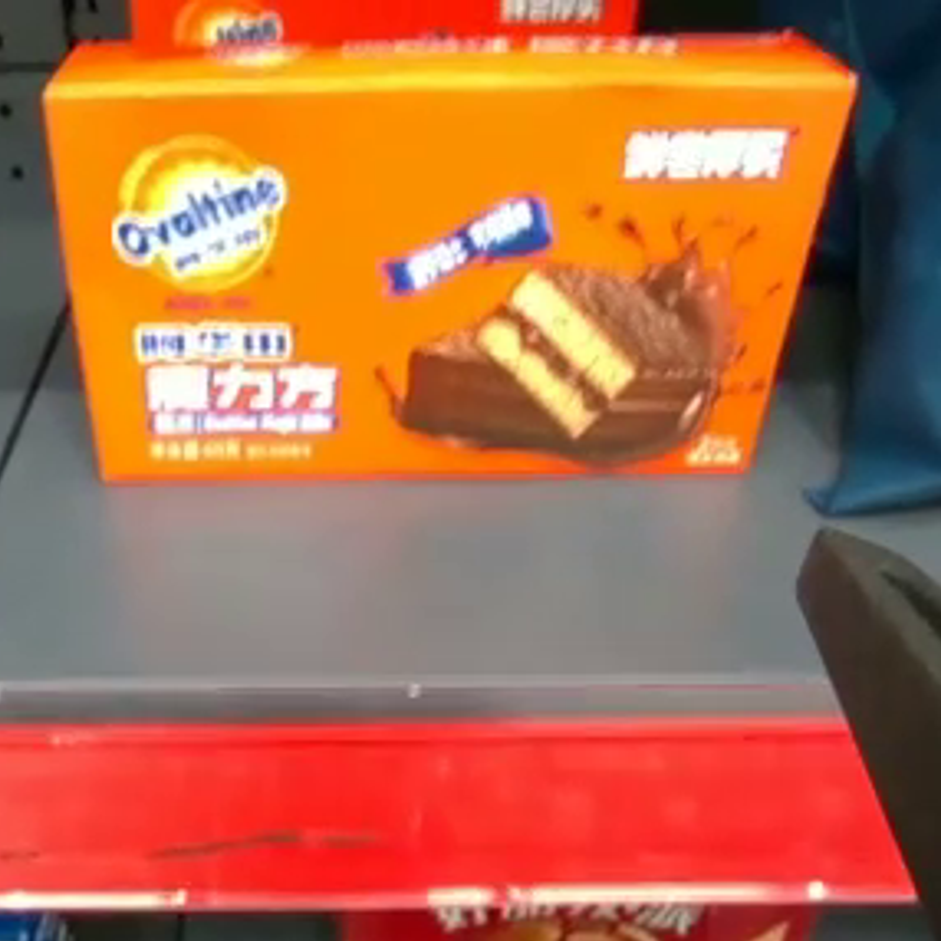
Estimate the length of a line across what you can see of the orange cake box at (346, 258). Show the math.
Physical size ≈ 17.5 cm
Opposite edges: (66, 262), (803, 252)
Size in the image = √((803 − 66)² + (262 − 252)²) = 737 px
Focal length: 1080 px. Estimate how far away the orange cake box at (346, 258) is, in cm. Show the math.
Distance from the camera = focal length × physical size / size in the image = 1080 × 17.5 / 737 = 25.6 cm
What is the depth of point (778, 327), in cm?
26.3
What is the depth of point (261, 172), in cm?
24.6
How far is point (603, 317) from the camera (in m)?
0.26
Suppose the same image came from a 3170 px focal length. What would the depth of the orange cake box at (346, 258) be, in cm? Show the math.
Distance from the camera = focal length × physical size / size in the image = 3170 × 17.5 / 737 = 75.3 cm
